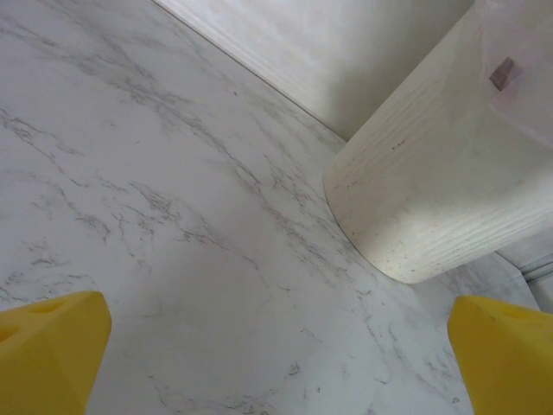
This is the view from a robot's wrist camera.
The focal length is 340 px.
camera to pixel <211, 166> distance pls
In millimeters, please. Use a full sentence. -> The camera is separated from pixel <211, 166> by 355 mm.
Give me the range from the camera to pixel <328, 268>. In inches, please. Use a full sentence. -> The range from the camera to pixel <328, 268> is 14.7 in.
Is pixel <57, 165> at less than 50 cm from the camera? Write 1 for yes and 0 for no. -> 1
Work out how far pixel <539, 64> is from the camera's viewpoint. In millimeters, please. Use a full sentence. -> Measured from the camera, pixel <539, 64> is 262 mm away.
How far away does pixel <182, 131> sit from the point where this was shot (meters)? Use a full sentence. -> The range from the camera to pixel <182, 131> is 0.359 m.
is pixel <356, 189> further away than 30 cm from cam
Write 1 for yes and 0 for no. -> 1
